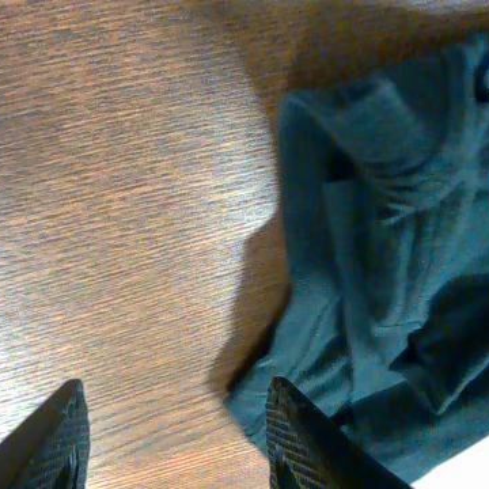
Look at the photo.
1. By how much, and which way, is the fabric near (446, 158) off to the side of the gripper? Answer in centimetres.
Right: 8 cm
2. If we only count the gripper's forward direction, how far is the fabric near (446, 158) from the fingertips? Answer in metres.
0.06 m
